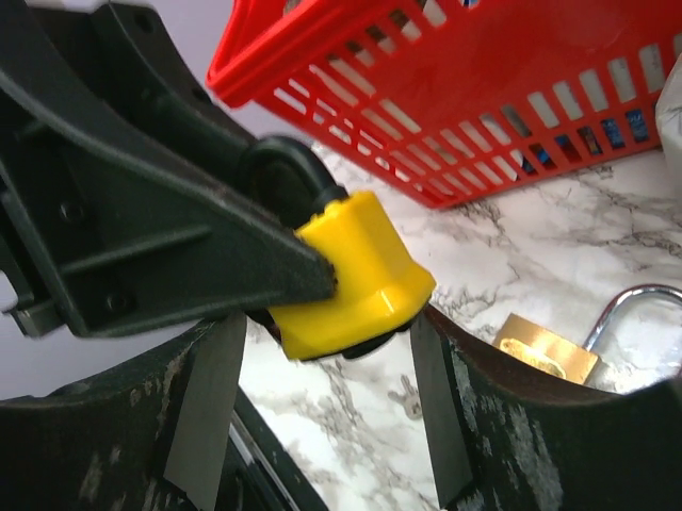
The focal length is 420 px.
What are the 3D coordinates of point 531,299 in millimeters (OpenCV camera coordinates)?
(144, 32, 320)

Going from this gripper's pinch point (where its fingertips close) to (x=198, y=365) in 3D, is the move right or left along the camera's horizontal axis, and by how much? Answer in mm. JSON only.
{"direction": "left", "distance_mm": 29}

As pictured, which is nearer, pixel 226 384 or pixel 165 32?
pixel 226 384

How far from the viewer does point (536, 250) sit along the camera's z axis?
13.13 inches

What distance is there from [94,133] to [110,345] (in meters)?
0.59

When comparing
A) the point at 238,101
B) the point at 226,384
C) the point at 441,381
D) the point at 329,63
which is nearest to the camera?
the point at 441,381

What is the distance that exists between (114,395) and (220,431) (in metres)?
0.05

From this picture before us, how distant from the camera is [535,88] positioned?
0.839 feet

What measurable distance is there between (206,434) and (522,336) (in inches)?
9.85

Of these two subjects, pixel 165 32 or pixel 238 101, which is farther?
pixel 238 101

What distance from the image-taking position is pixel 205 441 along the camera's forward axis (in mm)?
106

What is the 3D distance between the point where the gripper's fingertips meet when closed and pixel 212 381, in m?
0.05

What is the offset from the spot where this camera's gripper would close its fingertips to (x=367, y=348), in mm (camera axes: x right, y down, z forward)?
(13, 7, -28)

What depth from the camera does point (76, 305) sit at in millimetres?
122

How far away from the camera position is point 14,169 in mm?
112

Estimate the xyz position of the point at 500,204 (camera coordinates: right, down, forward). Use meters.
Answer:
(0.140, -0.047, 0.374)

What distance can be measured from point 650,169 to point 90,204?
1.152 feet

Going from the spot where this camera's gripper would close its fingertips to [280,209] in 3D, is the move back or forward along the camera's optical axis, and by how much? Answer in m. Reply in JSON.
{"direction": "back", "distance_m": 0.021}

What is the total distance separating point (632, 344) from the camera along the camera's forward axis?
0.26 meters

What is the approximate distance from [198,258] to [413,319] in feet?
0.21

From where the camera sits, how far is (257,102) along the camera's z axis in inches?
11.11

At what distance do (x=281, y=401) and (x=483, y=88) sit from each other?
14.22 inches

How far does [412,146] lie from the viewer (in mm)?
324

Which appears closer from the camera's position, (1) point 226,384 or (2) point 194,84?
(1) point 226,384

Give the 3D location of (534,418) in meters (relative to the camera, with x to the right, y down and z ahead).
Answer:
(0.025, 0.021, 0.054)

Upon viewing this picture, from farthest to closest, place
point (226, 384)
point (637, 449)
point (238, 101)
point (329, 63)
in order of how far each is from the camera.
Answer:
point (238, 101) > point (329, 63) > point (226, 384) > point (637, 449)

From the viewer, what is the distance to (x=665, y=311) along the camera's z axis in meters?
0.26
